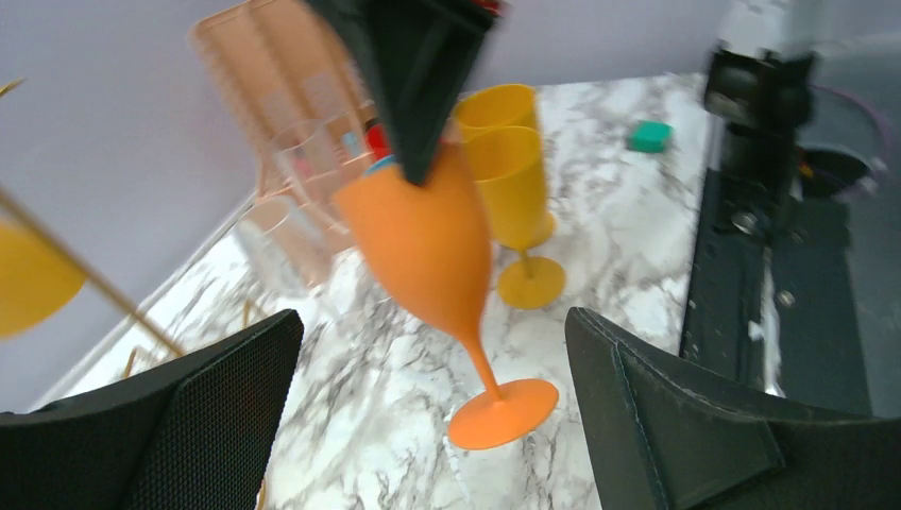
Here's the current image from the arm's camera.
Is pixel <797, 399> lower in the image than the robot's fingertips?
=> Yes.
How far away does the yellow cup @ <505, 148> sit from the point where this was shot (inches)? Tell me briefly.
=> Depth: 16.8 inches.
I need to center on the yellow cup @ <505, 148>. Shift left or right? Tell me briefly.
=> From what I can see, right.
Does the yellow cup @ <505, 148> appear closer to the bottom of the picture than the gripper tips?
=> No.
